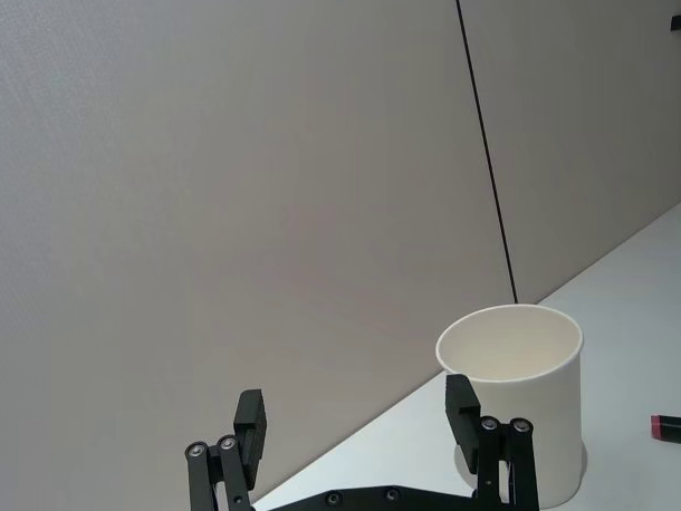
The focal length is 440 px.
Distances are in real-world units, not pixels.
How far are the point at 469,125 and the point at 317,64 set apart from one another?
17.3 cm

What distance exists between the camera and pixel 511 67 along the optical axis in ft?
1.519

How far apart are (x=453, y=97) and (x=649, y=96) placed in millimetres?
333

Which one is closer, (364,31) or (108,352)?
(108,352)

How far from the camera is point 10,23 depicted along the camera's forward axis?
0.834 ft

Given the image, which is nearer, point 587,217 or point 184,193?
point 184,193

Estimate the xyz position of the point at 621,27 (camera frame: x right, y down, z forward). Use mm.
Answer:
(341, -278, 530)

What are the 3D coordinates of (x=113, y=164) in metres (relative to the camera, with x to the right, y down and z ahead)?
(-0.149, -0.060, 0.285)

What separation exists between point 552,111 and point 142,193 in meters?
0.441

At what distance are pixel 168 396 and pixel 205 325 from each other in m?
0.055

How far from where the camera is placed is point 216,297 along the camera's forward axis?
323 mm

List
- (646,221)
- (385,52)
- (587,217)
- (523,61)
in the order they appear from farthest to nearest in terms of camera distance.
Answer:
(646,221) → (587,217) → (523,61) → (385,52)

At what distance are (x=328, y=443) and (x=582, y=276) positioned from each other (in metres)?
0.369

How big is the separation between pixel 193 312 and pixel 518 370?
0.234 meters

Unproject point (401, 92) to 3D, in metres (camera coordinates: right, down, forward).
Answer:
(0.055, -0.148, 0.396)

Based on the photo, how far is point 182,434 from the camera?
31.5 cm

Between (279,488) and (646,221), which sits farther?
(646,221)

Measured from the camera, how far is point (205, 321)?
0.320 meters

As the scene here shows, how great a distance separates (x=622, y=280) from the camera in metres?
0.501

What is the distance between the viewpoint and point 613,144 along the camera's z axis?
0.553m

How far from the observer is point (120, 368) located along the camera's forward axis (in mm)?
292

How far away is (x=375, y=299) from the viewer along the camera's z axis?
1.291 ft

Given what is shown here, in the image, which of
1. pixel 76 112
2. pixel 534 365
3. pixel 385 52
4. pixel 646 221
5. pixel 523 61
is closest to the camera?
pixel 76 112
